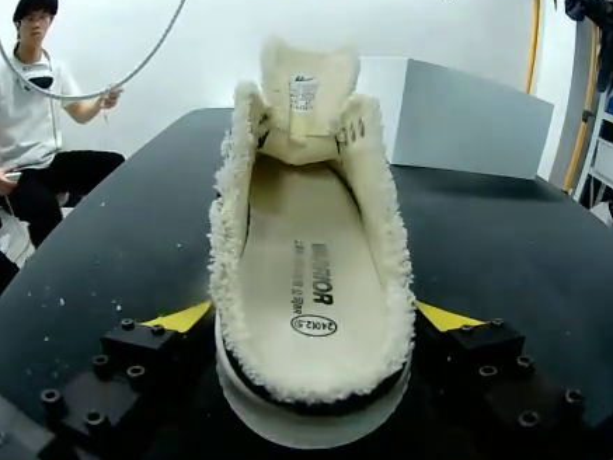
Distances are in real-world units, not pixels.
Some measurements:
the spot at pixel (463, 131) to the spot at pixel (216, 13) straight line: 1325 millimetres
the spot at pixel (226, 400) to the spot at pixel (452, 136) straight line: 393 millimetres
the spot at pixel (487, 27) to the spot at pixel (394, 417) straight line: 1876 millimetres
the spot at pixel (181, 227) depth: 208 millimetres
